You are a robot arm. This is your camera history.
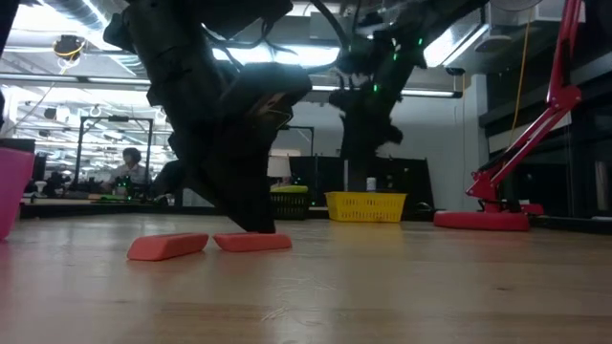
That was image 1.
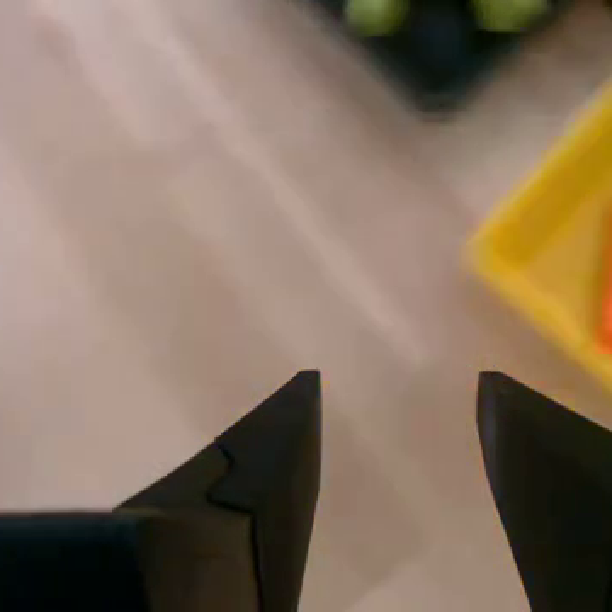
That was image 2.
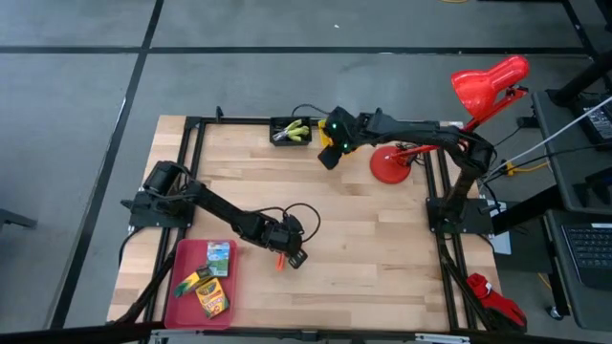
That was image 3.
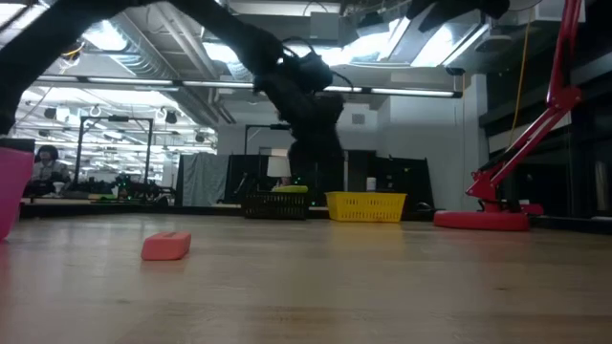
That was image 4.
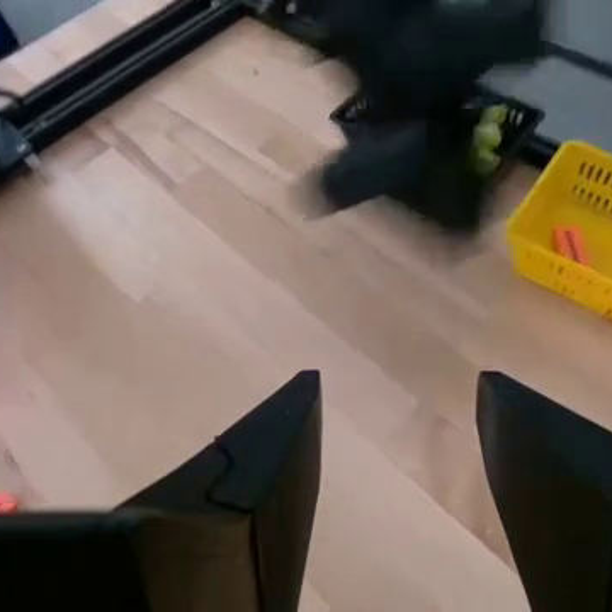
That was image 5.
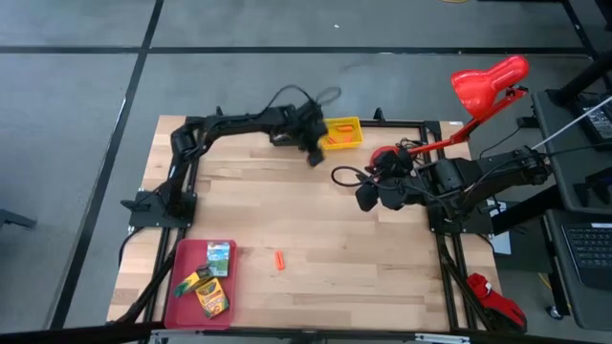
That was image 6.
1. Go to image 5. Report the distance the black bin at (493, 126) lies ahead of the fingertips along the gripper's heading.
roughly 14in
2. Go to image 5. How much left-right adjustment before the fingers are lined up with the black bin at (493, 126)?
right: 4in
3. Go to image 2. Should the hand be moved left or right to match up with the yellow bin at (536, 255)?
right
